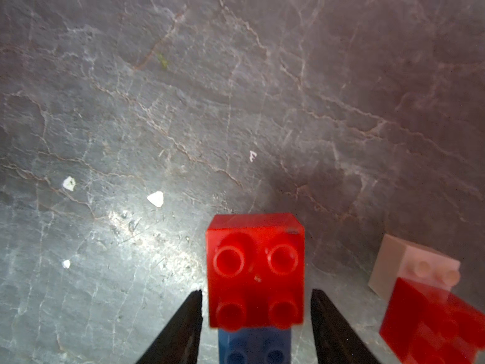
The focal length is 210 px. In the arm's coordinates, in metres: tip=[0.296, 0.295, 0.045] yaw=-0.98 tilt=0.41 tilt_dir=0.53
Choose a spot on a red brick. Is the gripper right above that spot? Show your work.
Red brick: at (255, 271)
Spot straight below the gripper: (253, 271)
Gap right in the picture ≈ -0.001 m
Gap up in the picture ≈ 0.027 m
Picture right, in the arm's axes = (cos(yaw), sin(yaw)) = (cos(-0.98), sin(-0.98)) = (0.557, -0.830)
Picture up, in the arm's axes = (-sin(yaw), cos(yaw)) = (0.830, 0.557)
Move = gap right · picture right + gap up · picture up = -0.001 · (0.557, -0.830) + 0.027 · (0.830, 0.557) = (0.022, 0.016) m
Goal = tip + move = (0.296, 0.295) + (0.022, 0.016) = (0.318, 0.311) m
Length of the move = √(0.022² + 0.016²) = 0.027 m
Lined up (within 0.02 m)? 0.027 ≥ 0.02, so no
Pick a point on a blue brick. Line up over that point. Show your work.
Blue brick: at (255, 349)
Spot straight below the gripper: (253, 271)
Gap right in the picture ≈ 0.000 m
Gap up in the picture ≈ -0.013 m
Picture right, in the arm's axes = (cos(yaw), sin(yaw)) = (cos(-0.98), sin(-0.98)) = (0.557, -0.830)
Picture up, in the arm's axes = (-sin(yaw), cos(yaw)) = (0.830, 0.557)
Move = gap right · picture right + gap up · picture up = 0.000 · (0.557, -0.830) + (-0.013) · (0.830, 0.557) = (-0.011, -0.007) m
Goal = tip + move = (0.296, 0.295) + (-0.011, -0.007) = (0.285, 0.288) m
Length of the move = √((-0.011)² + (-0.007)²) = 0.013 m
Lined up to begin with (within 0.02 m)? 0.013 < 0.02, so yes
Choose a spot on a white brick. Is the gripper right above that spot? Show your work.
White brick: at (409, 261)
Spot straight below the gripper: (253, 271)
Gap right in the picture ≈ 0.081 m
Gap up in the picture ≈ 0.013 m
Picture right, in the arm's axes = (cos(yaw), sin(yaw)) = (cos(-0.98), sin(-0.98)) = (0.557, -0.830)
Picture up, in the arm's axes = (-sin(yaw), cos(yaw)) = (0.830, 0.557)
Move = gap right · picture right + gap up · picture up = 0.081 · (0.557, -0.830) + 0.013 · (0.830, 0.557) = (0.056, -0.060) m
Goal = tip + move = (0.296, 0.295) + (0.056, -0.060) = (0.352, 0.235) m
Length of the move = √(0.056² + (-0.060)²) = 0.082 m
Lined up (within 0.02 m)? 0.082 ≥ 0.02, so no
